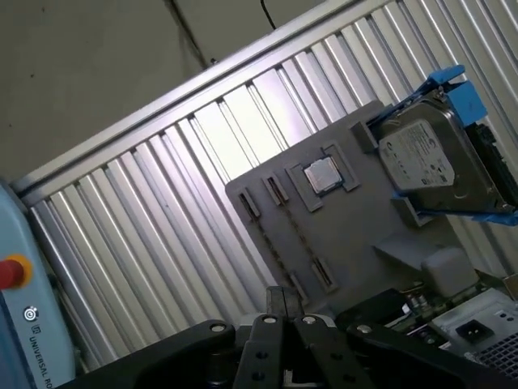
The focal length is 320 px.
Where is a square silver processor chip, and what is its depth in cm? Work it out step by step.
Location: (324, 177)
Edges: (316, 161), (330, 189)
Apparent size = sqrt((330 - 316)^2 + (189 - 161)^2) = 31 px
Real size: about 3.4 cm
Depth = focal length * real size / apparent size = 320 * 3.4 / 31 = 35.1 cm
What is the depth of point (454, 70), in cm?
20.4
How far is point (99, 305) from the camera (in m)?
0.379
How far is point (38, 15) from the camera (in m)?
1.191
